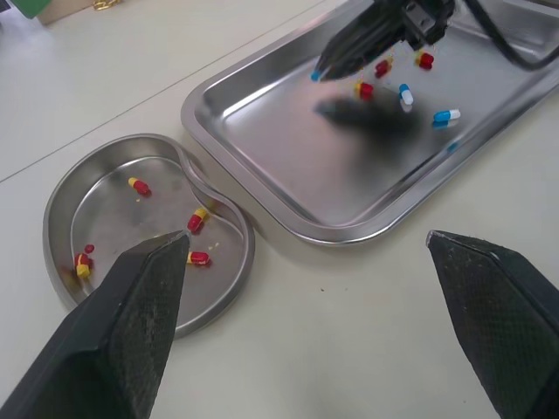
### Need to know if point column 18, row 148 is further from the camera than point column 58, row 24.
nope

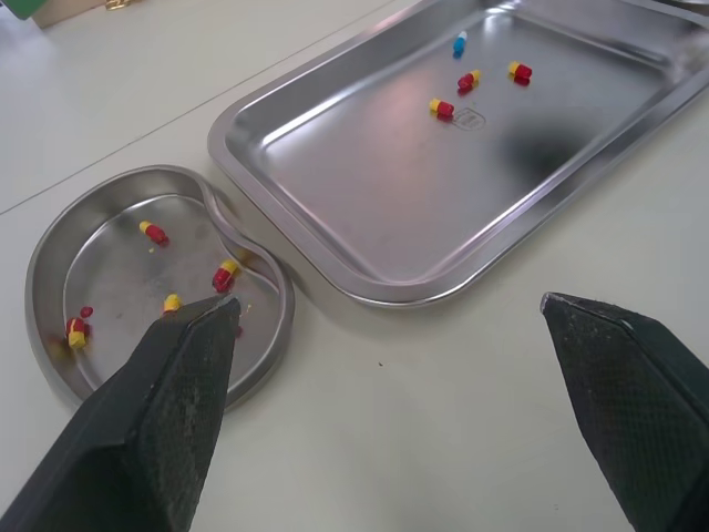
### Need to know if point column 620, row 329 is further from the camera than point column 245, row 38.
nope

